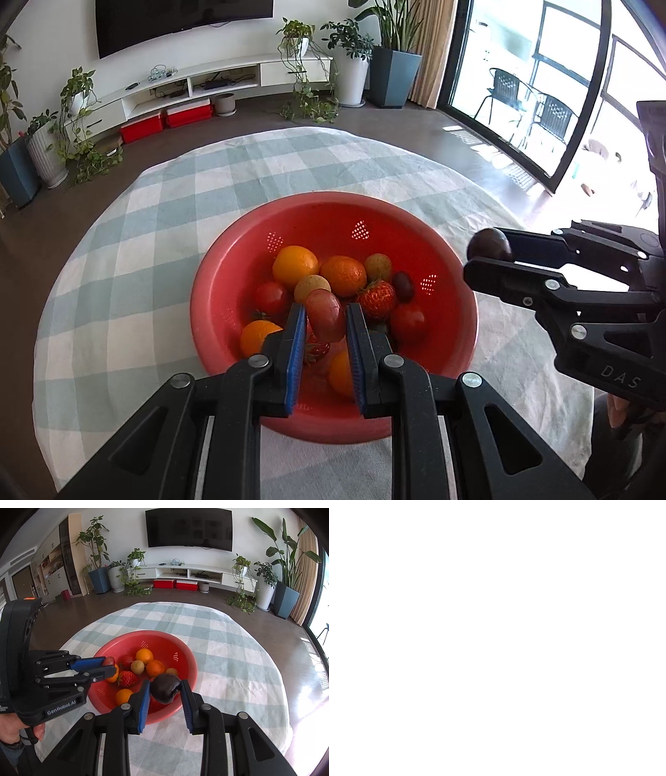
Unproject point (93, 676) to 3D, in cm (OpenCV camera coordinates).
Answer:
(-8.7, 3.0, 13.3)

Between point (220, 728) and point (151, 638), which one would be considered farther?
point (151, 638)

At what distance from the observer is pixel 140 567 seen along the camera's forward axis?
168.3 cm

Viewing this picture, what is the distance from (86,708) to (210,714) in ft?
0.805

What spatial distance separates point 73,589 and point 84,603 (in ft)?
3.714

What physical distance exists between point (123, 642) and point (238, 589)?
1.844m

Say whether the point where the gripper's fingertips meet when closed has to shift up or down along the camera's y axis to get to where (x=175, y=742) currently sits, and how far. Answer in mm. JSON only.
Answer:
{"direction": "down", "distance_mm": 109}

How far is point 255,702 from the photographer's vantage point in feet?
0.630

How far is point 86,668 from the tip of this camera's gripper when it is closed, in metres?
0.117

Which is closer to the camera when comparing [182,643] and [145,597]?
[182,643]

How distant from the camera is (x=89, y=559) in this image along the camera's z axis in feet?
6.084

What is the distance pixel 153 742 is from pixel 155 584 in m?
2.188

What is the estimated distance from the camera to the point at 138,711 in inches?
3.01

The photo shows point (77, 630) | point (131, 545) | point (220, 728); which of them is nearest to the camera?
point (220, 728)

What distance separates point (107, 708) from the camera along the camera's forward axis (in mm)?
153

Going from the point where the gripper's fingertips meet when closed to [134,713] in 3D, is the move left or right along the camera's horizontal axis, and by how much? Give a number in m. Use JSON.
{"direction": "left", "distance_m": 0.022}

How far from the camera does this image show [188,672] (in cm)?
19.7

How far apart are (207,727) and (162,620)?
37.3cm

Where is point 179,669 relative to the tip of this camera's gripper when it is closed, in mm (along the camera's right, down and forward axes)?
(25, -1, 109)

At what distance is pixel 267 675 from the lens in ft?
0.754

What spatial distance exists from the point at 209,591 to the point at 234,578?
21.02 inches

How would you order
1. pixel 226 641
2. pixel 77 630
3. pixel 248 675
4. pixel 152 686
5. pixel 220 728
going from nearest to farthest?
1. pixel 220 728
2. pixel 152 686
3. pixel 248 675
4. pixel 226 641
5. pixel 77 630

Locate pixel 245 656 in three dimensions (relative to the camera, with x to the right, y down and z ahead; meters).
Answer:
(0.207, 0.014, 0.277)

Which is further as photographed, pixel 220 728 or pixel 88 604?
pixel 88 604

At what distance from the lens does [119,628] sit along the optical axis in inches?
15.06

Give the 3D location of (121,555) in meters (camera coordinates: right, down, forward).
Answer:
(-0.812, -1.793, 1.762)

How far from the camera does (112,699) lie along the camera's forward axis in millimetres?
202
